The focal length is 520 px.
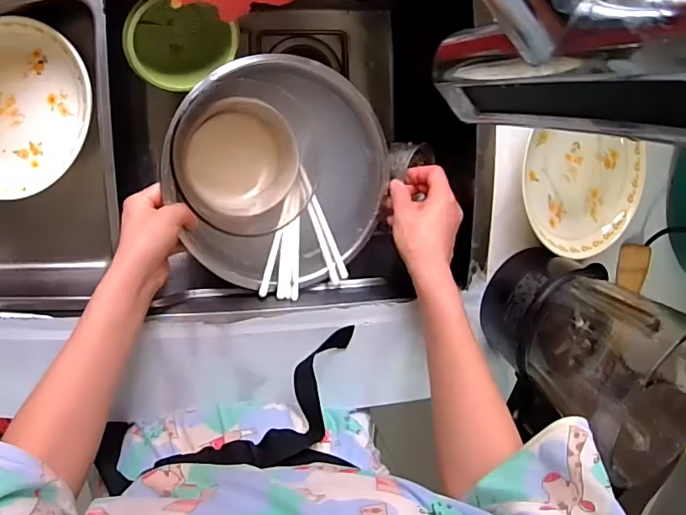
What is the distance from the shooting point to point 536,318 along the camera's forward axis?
511mm

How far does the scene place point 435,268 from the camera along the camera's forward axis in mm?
525

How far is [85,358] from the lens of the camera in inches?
15.72

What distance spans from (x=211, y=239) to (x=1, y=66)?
0.317 m

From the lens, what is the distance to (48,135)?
499 mm

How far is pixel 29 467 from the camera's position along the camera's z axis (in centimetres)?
30.7

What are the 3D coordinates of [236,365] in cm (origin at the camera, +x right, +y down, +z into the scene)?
(-11.2, 11.9, 54.7)

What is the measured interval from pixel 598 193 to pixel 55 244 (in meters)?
0.707

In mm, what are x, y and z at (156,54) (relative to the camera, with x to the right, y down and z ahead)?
(-209, -235, 535)

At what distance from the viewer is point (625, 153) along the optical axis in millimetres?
588

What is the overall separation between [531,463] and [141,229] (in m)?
0.419

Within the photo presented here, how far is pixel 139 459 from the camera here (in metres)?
0.443

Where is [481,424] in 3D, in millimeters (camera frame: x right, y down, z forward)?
(136, 155, 458)

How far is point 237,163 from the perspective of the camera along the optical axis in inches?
23.44

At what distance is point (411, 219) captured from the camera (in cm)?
54.8
